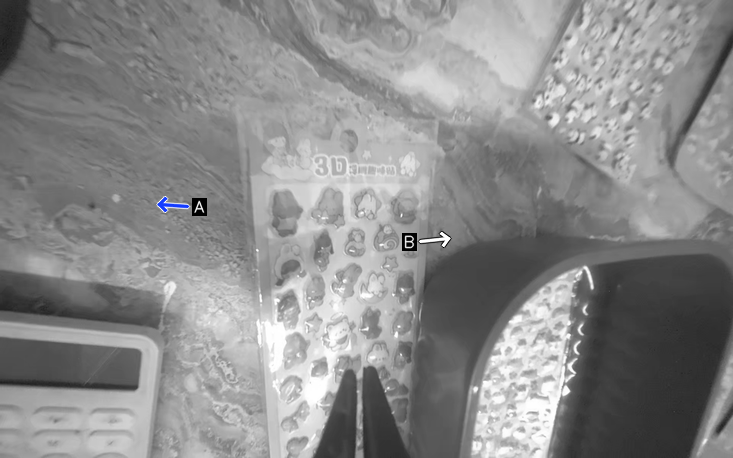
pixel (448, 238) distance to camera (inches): 6.1
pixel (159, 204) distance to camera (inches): 4.5
